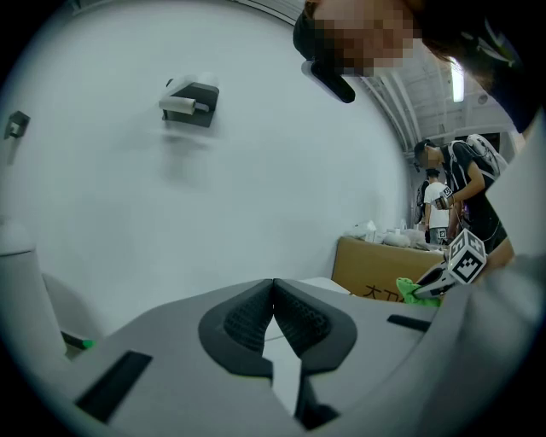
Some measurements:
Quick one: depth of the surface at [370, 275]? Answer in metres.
~0.522 metres
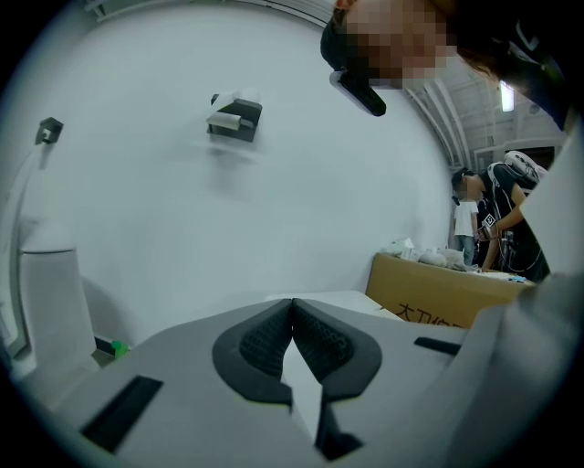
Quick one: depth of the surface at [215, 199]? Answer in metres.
~0.457 metres
